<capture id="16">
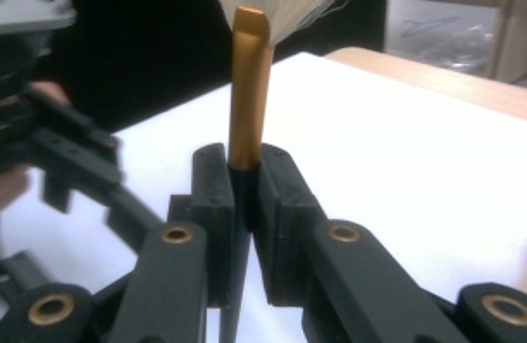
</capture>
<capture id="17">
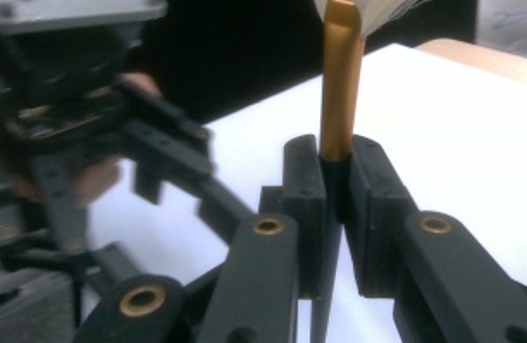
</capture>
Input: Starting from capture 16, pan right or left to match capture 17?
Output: left
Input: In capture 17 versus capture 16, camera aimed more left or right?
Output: left
